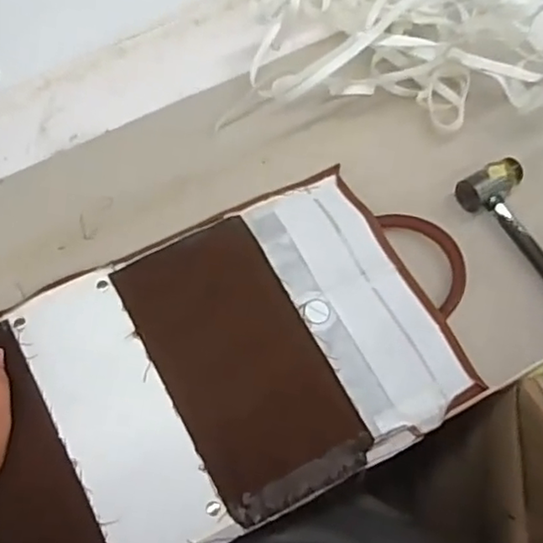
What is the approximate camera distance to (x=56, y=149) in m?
0.556

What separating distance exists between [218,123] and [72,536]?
14.54 inches

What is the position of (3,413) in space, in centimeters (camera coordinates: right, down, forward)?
(-20.1, 10.7, 43.6)

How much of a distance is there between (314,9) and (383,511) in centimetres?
47.3

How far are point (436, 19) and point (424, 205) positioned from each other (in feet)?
0.564

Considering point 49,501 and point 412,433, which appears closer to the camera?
point 49,501

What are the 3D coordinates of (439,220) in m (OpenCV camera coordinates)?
(0.144, -0.041, 0.568)

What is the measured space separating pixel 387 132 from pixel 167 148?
0.673 feet

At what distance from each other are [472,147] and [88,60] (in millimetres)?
367

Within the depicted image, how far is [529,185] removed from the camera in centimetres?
59.2

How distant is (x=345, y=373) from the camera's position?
1.598 ft

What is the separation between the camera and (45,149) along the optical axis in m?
0.553

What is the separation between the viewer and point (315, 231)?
53.9 cm

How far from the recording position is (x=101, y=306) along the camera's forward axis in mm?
496

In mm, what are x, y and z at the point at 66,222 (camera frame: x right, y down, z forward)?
(-178, -40, 524)

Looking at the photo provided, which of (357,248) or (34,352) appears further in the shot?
(357,248)

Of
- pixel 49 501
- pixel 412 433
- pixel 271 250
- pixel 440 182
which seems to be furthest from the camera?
pixel 440 182

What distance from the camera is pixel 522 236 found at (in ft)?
1.773

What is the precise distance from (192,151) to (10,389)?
258mm

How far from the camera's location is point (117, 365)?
18.81 inches

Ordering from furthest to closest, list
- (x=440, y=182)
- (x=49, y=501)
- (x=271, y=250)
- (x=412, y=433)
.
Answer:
1. (x=440, y=182)
2. (x=271, y=250)
3. (x=412, y=433)
4. (x=49, y=501)

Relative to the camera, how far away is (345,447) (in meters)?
0.459

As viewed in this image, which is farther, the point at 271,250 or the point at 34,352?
the point at 271,250
